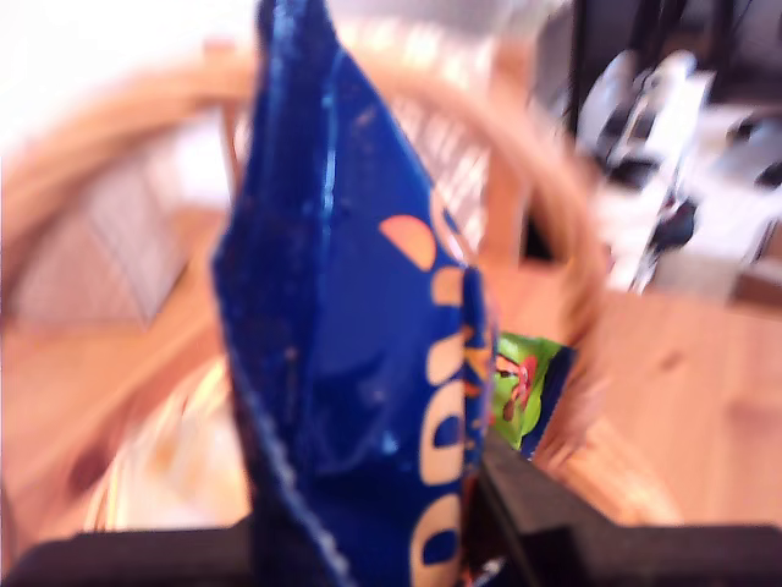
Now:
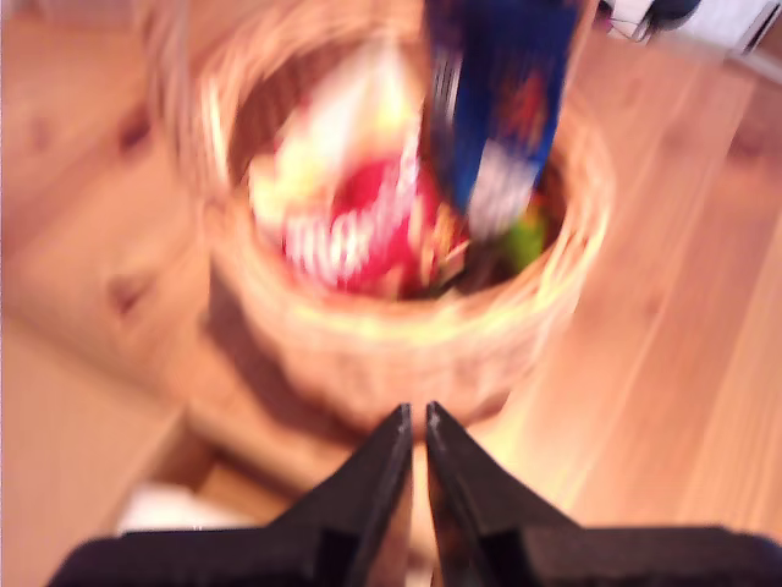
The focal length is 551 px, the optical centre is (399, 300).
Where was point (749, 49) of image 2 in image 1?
[757, 258]
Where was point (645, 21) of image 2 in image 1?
[650, 252]
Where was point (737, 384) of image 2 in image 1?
out of view
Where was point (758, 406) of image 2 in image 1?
out of view
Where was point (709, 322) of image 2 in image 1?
out of view
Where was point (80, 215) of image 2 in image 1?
out of view
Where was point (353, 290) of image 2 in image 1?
out of view
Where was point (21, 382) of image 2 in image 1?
out of view
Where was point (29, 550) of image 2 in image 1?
out of view
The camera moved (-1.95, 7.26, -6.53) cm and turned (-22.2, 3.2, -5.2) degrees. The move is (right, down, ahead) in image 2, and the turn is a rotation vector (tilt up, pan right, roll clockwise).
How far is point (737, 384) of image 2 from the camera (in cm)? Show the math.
In image 1: out of view, so can't triangulate
Estimated depth ≈ 31.7 cm
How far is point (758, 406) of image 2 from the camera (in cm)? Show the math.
In image 1: out of view, so can't triangulate
Estimated depth ≈ 31.0 cm
